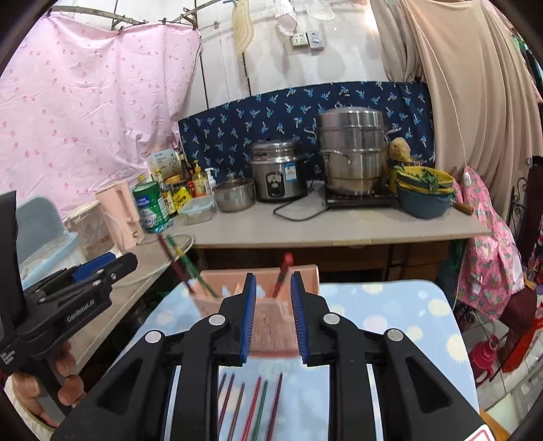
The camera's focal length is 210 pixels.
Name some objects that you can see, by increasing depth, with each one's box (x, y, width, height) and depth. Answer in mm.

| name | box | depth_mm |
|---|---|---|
| blue plastic basin | [397, 186, 55, 33] | 572 |
| silver cooking pot | [317, 107, 81, 89] | 632 |
| green tin can | [132, 181, 37, 52] | 760 |
| clear plastic food container | [179, 195, 36, 30] | 802 |
| silver rice cooker | [250, 140, 57, 62] | 823 |
| silver cooking pot | [213, 173, 42, 39] | 859 |

